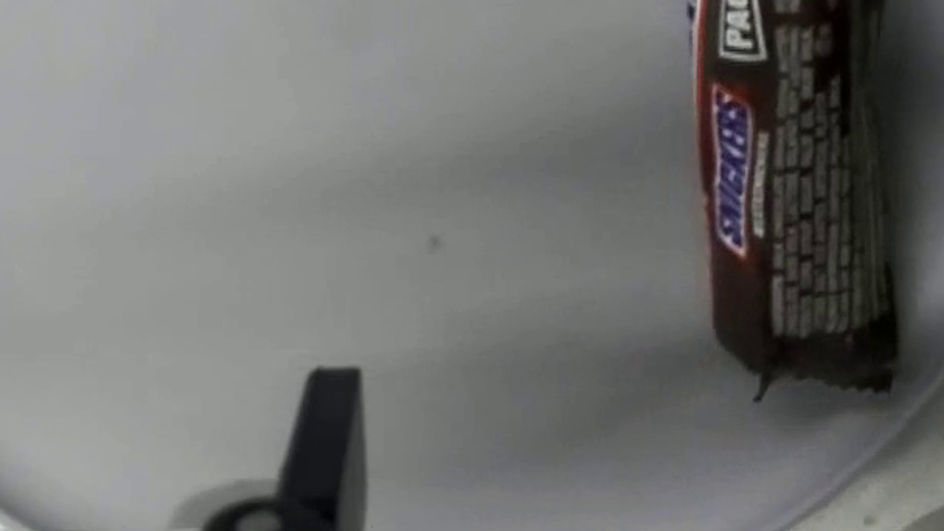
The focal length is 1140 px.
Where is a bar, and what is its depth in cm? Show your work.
Pixel: (787, 75)
Edges: (693, 69), (870, 56)
Size in the image = √((870 − 693)² + (69 − 56)²) = 177 px
Physical size ≈ 2.9 cm
Distance = focal length × physical size ÷ size in the image = 1140 × 2.9 ÷ 177 = 18.7 cm
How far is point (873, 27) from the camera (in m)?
0.193
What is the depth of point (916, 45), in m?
0.216
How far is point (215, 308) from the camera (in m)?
0.242
